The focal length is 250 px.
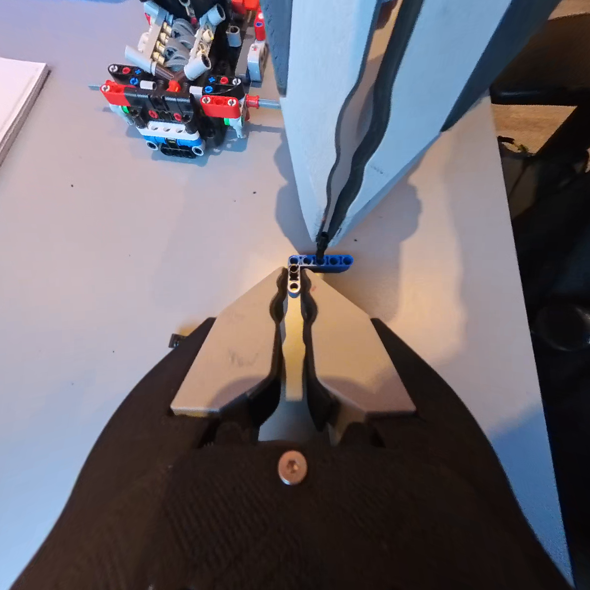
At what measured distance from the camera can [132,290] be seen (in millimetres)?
153

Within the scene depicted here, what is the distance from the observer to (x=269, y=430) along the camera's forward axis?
0.442 feet

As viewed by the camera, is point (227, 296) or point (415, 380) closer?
point (415, 380)

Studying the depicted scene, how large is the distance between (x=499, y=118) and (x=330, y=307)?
140.4 cm

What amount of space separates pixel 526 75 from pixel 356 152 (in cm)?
26.2

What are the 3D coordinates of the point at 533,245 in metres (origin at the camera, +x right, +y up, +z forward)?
(0.185, 0.039, 0.193)

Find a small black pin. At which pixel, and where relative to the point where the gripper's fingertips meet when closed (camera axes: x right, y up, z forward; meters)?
(321,243), offset (0.014, 0.012, -0.020)

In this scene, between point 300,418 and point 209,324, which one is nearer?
point 209,324

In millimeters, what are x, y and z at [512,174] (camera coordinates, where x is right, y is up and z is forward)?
(242, 134, 275)

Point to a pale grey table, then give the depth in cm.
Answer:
(159, 239), 16.1 cm

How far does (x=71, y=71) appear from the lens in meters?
0.19

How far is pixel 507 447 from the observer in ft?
0.43

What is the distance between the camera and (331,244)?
0.13 metres

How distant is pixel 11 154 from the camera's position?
175 mm

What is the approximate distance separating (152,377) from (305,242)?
116 mm

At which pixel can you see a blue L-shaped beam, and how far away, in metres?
(293, 284), 0.145 metres

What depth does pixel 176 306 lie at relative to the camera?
15.1 cm

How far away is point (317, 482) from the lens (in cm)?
4.8

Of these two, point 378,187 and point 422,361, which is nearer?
point 422,361

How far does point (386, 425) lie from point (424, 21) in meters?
0.12
